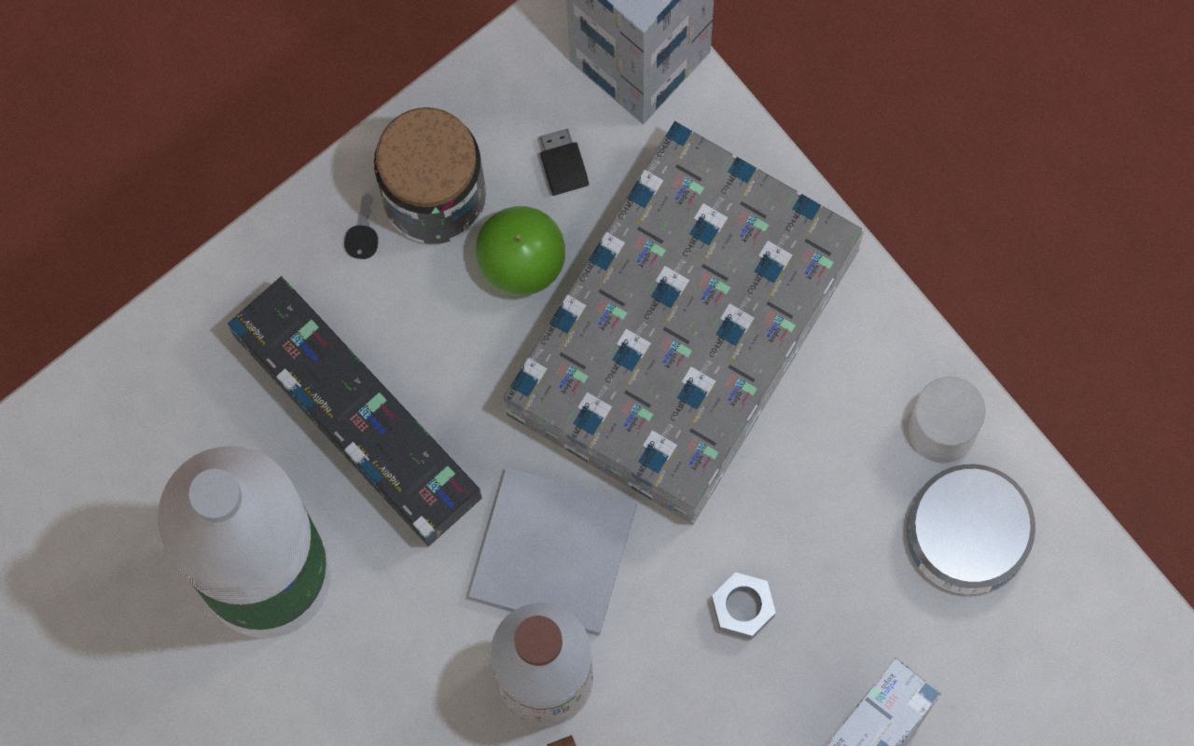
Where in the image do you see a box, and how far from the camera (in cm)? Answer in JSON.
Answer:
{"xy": [683, 322], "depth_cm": 244.2}

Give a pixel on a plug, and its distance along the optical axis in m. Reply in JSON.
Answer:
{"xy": [562, 162], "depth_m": 2.520}

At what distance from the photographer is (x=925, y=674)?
245.3 centimetres

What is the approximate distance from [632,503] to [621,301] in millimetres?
139

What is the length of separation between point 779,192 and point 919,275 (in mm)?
927

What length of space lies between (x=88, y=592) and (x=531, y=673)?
0.36 m

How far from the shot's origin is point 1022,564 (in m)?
2.44

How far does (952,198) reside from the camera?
3.38m

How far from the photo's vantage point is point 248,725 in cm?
245.1

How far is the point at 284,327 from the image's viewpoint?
2468 mm

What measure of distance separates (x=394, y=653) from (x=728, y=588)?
0.759 ft

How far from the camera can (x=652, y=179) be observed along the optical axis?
8.083ft

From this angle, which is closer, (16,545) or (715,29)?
(16,545)

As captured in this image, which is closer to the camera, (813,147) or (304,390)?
(304,390)

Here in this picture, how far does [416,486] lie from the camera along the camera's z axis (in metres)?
2.44

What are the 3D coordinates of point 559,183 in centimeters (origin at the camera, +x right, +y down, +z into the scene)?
(-2.6, -13.2, 251.7)

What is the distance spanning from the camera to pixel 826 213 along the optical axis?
8.062 feet

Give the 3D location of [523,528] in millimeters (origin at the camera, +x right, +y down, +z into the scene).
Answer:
(-50, 106, 2467)
